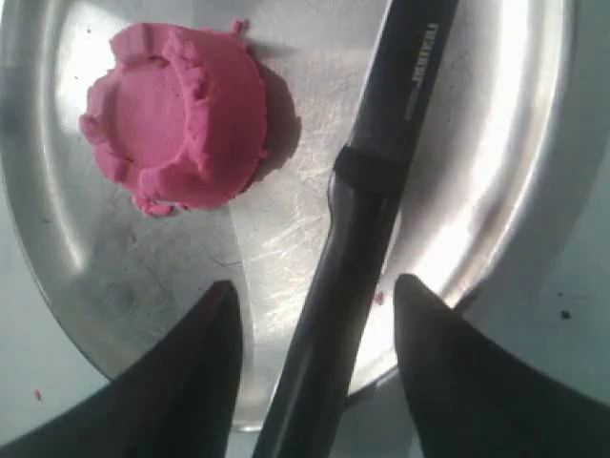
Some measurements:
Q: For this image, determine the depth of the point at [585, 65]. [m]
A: The point at [585, 65] is at a depth of 0.131 metres.
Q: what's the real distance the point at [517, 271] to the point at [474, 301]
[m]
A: The Euclidean distance from the point at [517, 271] to the point at [474, 301] measures 0.015 metres.
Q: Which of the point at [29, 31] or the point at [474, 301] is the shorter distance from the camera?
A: Checking the point at [29, 31] against the point at [474, 301], the one with less depth is the point at [474, 301].
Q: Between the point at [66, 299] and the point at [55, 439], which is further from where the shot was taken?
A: When the point at [55, 439] and the point at [66, 299] are compared by camera distance, the farther is the point at [66, 299].
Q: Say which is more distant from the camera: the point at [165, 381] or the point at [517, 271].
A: Comparing the point at [517, 271] and the point at [165, 381], the more distant object is the point at [517, 271].
